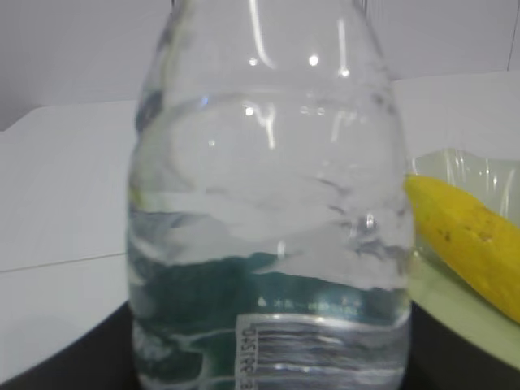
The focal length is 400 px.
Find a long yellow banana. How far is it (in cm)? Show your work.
Pixel: (477, 241)
Edge pixels: (450, 266), (493, 212)
Size in pixels = √((493 - 450)² + (266 - 212)²) = 69 px
Physical size ≈ 3.7 cm
Distance from the camera = focal length × physical size / size in pixels = 400 × 3.7 / 69 = 21.4 cm
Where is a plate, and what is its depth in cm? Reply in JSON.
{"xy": [491, 179], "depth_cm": 29.8}
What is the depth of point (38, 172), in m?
0.352
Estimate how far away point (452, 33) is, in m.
0.849
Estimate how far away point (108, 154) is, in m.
0.387
